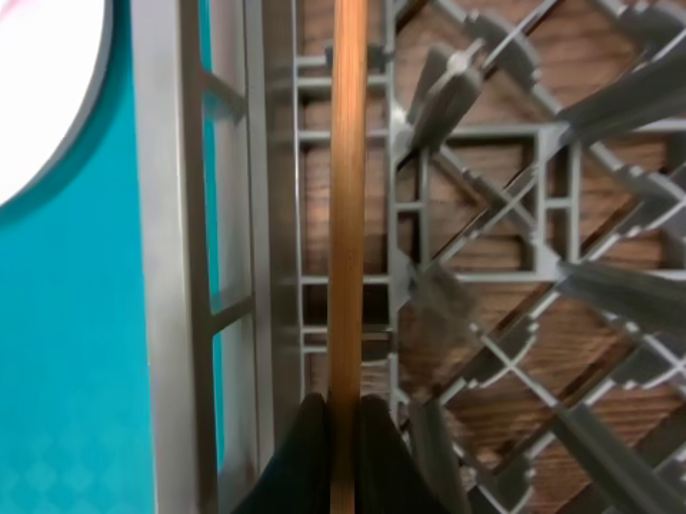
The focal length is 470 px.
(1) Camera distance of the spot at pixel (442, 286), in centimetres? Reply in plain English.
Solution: Relative to the camera, the spot at pixel (442, 286) sits at a depth of 17.3 centimetres.
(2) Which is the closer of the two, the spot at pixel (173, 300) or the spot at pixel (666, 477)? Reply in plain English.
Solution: Looking at the spot at pixel (173, 300) and the spot at pixel (666, 477), what sits nearer the lens is the spot at pixel (173, 300).
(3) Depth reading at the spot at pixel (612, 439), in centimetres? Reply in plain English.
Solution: The estimated depth of the spot at pixel (612, 439) from the camera is 14.2 centimetres.
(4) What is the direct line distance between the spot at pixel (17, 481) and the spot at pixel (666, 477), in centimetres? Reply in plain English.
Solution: The estimated distance from the spot at pixel (666, 477) to the spot at pixel (17, 481) is 26.2 centimetres.
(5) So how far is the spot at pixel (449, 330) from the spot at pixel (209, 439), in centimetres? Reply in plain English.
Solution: The spot at pixel (209, 439) lies at a distance from the spot at pixel (449, 330) of about 11.1 centimetres.
